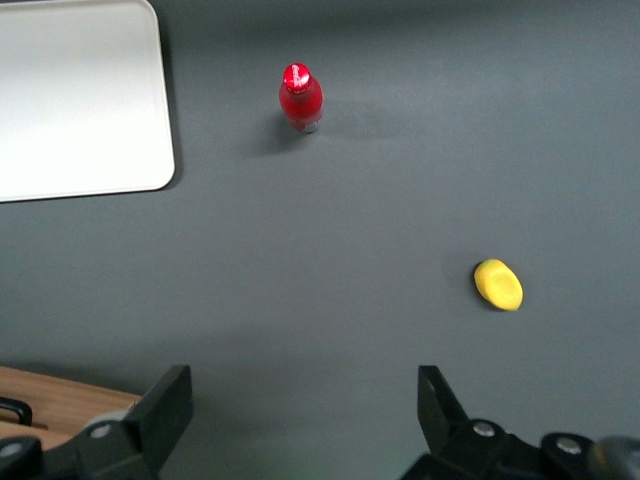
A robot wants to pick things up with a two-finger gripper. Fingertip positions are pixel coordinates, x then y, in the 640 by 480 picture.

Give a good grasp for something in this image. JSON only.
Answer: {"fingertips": [[270, 83], [326, 97]]}

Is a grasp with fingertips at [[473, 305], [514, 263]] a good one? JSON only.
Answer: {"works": true}

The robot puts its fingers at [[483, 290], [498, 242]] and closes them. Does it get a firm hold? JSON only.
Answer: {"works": false, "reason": "finger_hits_object"}

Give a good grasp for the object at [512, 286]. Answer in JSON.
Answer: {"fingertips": [[471, 301], [514, 265]]}

